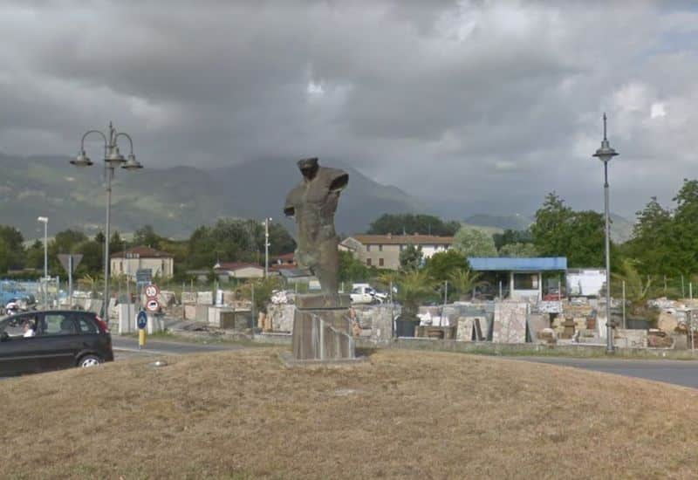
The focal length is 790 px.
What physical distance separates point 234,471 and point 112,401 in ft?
10.2

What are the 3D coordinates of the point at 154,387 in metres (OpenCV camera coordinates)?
(-2.53, 1.92, 10.30)

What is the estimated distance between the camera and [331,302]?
12.2m

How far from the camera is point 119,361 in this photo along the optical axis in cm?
1334

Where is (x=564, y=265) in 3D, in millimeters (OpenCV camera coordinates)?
(16591, 1986, 60906)

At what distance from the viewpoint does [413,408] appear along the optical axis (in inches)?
371

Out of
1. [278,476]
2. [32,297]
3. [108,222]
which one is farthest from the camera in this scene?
[32,297]

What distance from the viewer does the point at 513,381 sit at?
11.1m

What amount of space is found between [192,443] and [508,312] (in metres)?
20.1

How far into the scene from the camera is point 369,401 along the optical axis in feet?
32.0

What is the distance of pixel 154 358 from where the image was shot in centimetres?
1340

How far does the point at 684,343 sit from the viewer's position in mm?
25703

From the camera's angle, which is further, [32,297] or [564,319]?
[32,297]

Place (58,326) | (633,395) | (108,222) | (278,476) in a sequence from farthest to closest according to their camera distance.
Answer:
(108,222) → (58,326) → (633,395) → (278,476)

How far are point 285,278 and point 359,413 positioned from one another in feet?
110

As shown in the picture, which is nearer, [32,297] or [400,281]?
[400,281]

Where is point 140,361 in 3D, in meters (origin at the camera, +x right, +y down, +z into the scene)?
(-3.42, 1.99, 12.91)

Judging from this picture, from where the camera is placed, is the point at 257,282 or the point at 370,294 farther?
the point at 370,294

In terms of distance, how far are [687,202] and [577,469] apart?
68.3 meters

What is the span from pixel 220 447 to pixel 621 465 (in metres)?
3.96

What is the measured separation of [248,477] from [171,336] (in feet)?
90.5

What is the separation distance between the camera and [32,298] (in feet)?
179

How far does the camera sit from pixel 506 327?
2658cm
